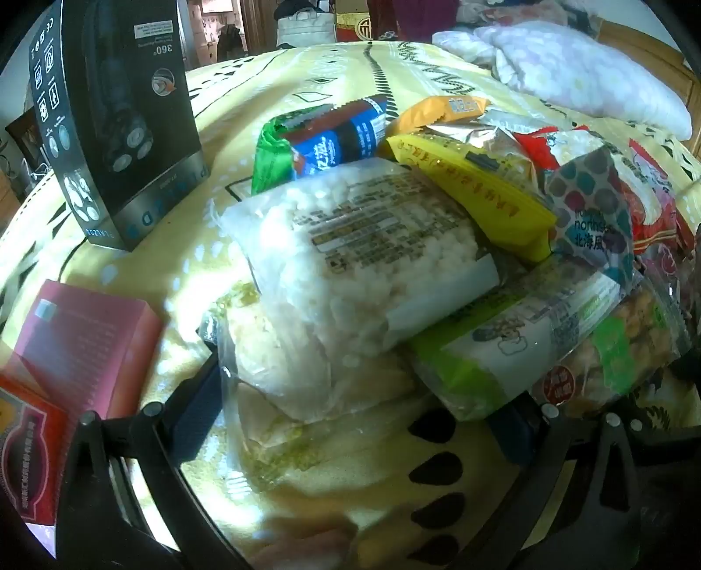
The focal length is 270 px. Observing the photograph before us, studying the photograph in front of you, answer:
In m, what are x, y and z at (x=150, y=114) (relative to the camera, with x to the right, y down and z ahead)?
(-0.127, -0.107, 0.115)

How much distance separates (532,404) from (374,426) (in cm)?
5.2

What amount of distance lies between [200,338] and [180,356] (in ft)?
0.040

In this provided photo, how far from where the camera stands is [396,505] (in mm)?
62

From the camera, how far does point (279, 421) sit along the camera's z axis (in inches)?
2.97

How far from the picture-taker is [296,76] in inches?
14.31

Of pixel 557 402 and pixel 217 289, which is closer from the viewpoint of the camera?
pixel 557 402

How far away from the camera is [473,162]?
89 millimetres

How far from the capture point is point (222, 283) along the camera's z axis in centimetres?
11.1

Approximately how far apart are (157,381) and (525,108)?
1.695 ft

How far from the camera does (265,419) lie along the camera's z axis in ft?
0.246

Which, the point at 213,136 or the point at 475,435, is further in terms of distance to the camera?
the point at 213,136

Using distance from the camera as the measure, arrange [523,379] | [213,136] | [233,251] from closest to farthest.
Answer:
[523,379] < [233,251] < [213,136]

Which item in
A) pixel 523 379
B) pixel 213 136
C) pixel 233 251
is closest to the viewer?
pixel 523 379

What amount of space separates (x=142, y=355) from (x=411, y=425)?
110mm

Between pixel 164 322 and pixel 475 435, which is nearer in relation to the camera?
pixel 475 435

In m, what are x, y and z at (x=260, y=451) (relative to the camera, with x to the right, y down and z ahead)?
(-0.028, 0.056, 0.072)

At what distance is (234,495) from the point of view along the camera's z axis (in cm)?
6.2

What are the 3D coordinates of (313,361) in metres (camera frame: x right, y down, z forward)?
(-0.010, 0.023, 0.075)

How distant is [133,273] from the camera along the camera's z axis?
0.395 feet

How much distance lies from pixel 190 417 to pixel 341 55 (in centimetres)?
75.4

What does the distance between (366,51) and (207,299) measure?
0.821 meters

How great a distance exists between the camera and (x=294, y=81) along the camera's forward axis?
0.336 m
